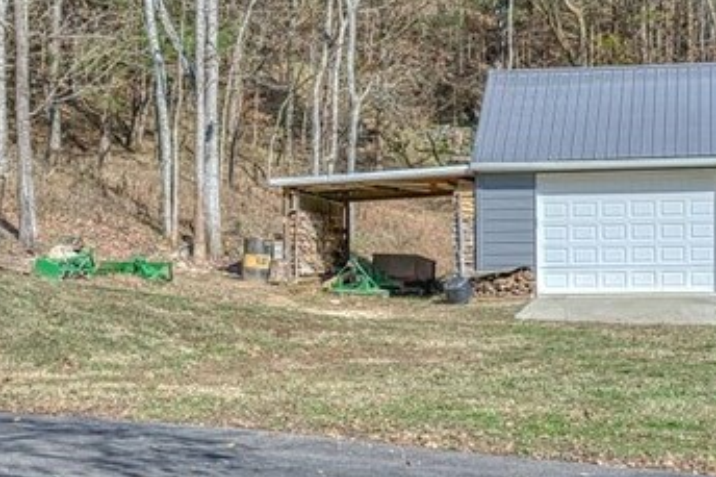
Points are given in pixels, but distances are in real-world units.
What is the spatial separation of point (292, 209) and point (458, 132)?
14.3 m

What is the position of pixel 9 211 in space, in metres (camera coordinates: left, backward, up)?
(6.66, -24.14, 0.52)

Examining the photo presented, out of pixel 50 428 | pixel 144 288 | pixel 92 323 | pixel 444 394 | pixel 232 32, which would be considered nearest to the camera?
pixel 50 428

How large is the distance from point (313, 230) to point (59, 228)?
199 inches

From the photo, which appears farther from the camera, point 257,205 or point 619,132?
point 257,205

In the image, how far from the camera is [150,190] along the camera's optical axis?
92.8ft

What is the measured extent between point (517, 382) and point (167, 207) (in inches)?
550

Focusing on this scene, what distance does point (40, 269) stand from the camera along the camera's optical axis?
60.0 feet

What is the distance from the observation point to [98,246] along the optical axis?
2348 cm

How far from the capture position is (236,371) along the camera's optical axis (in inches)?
499

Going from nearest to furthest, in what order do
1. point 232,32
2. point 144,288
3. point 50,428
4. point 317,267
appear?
point 50,428
point 144,288
point 317,267
point 232,32

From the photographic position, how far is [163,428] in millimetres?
8753

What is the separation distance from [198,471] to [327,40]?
73.4ft

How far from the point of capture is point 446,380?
12.1m

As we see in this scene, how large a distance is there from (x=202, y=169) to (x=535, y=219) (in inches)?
258

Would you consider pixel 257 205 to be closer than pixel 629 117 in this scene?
No

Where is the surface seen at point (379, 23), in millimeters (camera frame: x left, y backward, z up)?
(-614, -35903, 6048)

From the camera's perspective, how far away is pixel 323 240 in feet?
77.8

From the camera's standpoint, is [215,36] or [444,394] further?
[215,36]

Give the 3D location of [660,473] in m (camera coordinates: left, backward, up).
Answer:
(-1.81, -7.53, -1.40)

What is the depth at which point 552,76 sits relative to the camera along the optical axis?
22553 millimetres

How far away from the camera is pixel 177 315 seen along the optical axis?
52.2ft

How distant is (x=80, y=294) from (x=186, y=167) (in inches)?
595
